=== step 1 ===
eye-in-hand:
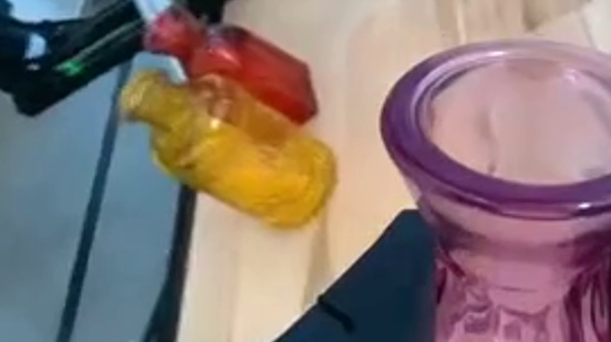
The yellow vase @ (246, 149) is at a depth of 16.9 in.
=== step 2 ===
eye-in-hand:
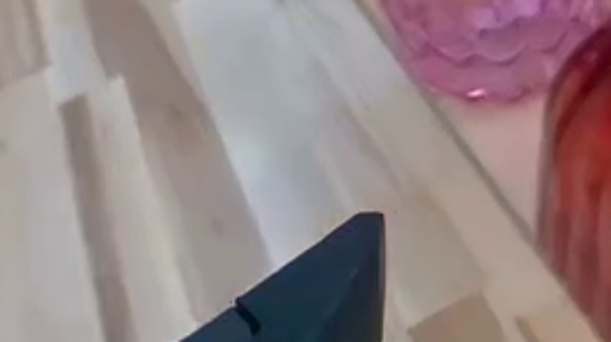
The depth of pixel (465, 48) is 7.8 in.
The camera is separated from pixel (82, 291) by 16.1 in.
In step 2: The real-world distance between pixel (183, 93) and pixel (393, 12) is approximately 11.0 in.
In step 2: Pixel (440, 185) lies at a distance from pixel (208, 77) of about 6.9 in.
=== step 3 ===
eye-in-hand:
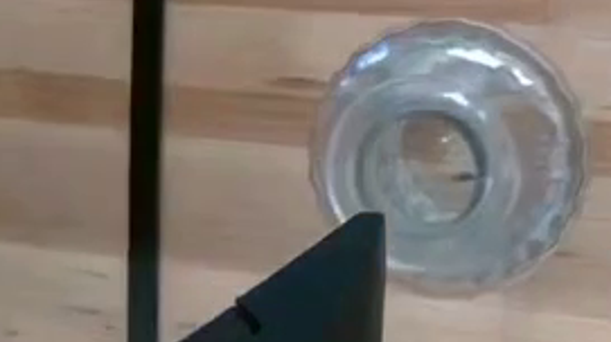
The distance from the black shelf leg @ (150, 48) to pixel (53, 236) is 3.0 in.
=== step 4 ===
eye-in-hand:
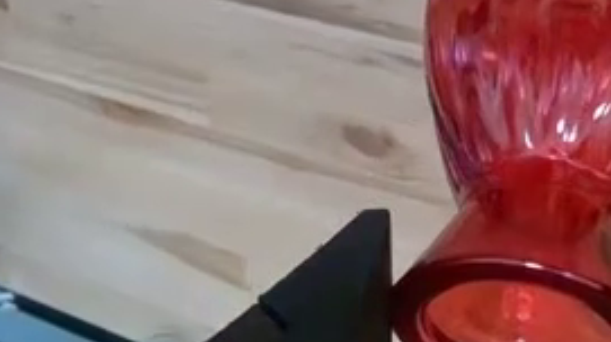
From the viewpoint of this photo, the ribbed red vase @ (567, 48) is 4.0 in away.
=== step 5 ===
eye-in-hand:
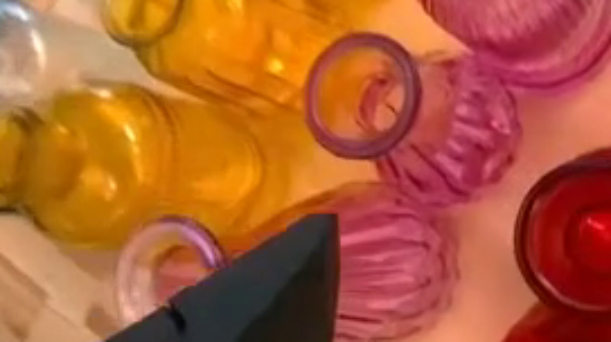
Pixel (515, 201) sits 11.7 in from the camera.
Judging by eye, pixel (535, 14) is 8.6 in from the camera.
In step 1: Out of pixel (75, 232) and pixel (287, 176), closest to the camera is pixel (287, 176).
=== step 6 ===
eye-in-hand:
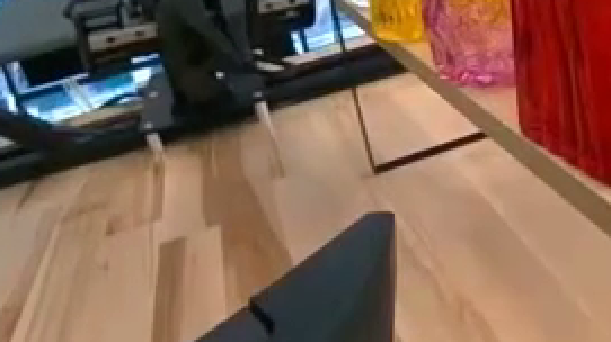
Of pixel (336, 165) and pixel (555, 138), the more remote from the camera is pixel (336, 165).
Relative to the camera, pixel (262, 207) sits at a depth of 22.5 in.
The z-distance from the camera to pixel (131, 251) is 22.4 in.
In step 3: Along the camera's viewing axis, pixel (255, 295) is 3.1 in out.
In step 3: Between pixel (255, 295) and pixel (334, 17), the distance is 6.6 in.
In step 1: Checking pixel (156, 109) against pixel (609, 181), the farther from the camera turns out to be pixel (156, 109).
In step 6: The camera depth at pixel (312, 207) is 21.6 in.
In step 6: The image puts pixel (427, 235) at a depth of 18.5 in.
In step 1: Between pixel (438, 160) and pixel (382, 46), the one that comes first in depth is pixel (438, 160).
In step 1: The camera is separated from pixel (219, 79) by 17.1 in.
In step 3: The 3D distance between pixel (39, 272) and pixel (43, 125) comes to 2.1 in.
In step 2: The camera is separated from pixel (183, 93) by 18.5 in.
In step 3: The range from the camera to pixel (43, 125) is 10.9 in.
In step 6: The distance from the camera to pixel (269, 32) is 24.0 in.
